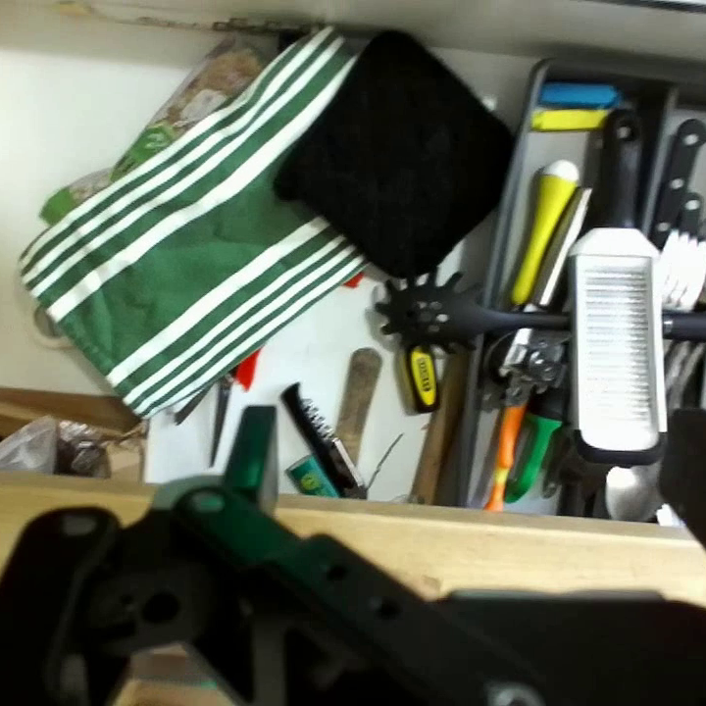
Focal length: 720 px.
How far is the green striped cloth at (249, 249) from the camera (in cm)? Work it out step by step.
True size ≈ 15.9 cm
Edges: (171, 145), (298, 314)
Size in pixels = sqrt((298 - 171)^2 + (314 - 145)^2) = 211 px
Distance from the camera = focal length * true size / size in pixels = 720 * 15.9 / 211 = 54.3 cm
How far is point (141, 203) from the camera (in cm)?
50.6
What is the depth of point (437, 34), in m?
0.532
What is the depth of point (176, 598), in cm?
11.5
